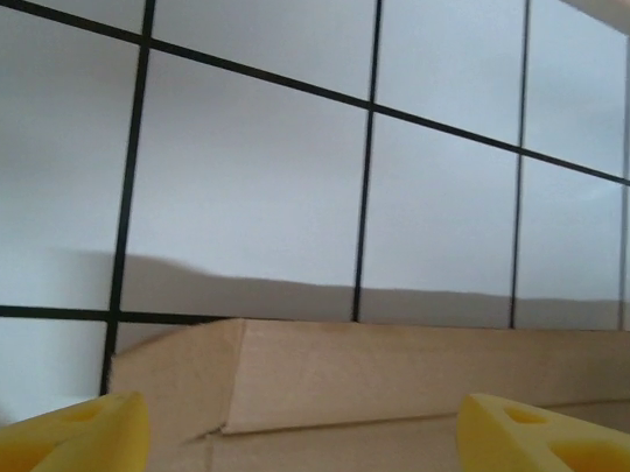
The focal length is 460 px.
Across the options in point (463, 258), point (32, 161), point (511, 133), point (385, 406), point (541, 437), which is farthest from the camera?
point (511, 133)

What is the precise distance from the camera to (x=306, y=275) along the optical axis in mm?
193

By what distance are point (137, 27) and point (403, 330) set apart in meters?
0.163

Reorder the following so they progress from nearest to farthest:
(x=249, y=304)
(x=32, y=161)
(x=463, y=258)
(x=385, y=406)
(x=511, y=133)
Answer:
(x=32, y=161) < (x=249, y=304) < (x=385, y=406) < (x=463, y=258) < (x=511, y=133)

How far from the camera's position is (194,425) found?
167mm

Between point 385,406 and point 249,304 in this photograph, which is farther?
point 385,406

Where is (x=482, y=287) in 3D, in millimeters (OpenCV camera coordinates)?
(86, 27, 241)

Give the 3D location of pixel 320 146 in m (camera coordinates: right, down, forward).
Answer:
(0.002, -0.038, 0.199)

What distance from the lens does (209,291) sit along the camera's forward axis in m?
0.173

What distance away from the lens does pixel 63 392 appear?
0.148 m

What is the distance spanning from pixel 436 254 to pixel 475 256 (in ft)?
0.085

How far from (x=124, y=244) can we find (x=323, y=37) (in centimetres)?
12.2

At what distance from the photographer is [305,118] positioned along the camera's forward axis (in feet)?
0.645

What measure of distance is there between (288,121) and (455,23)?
0.113 m

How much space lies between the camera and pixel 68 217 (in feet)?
0.498

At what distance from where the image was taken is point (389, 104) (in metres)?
0.218

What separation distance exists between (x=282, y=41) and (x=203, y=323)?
0.392 feet

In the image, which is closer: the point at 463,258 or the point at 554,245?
the point at 463,258

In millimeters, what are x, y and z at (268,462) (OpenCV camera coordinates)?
(-18, 91, 181)

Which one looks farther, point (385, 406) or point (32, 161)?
point (385, 406)

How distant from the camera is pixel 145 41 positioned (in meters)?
0.167

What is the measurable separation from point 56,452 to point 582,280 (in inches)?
11.51

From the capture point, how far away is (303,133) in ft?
0.643
